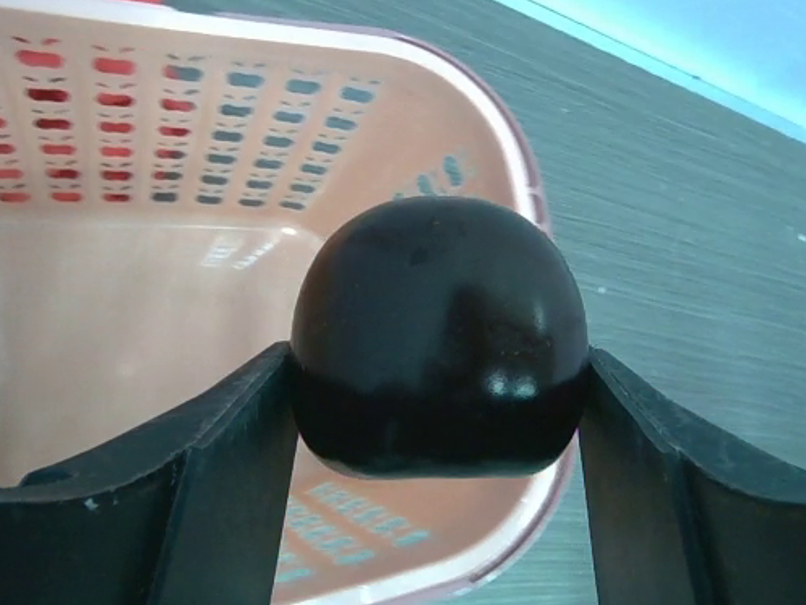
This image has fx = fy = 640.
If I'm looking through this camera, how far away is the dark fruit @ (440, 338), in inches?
Around 4.6 inches.
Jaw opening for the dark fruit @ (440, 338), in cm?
6.0 centimeters or so.
